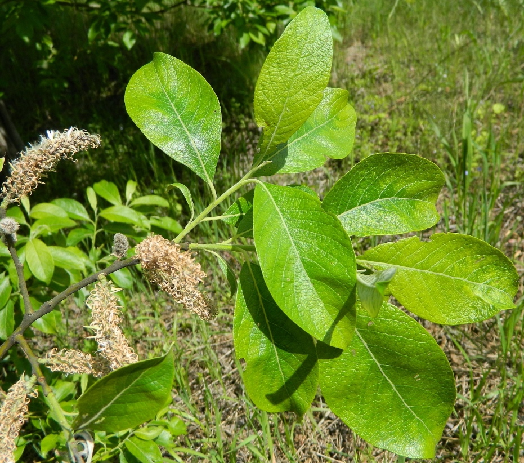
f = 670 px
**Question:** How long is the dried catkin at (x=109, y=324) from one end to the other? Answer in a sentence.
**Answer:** Along its longest axis, the dried catkin at (x=109, y=324) measures 3.8cm.

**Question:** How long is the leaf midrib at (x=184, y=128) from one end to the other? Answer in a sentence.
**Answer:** Along its longest axis, the leaf midrib at (x=184, y=128) measures 6.5cm.

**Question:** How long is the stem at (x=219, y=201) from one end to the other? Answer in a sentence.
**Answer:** Along its longest axis, the stem at (x=219, y=201) measures 5.9cm.

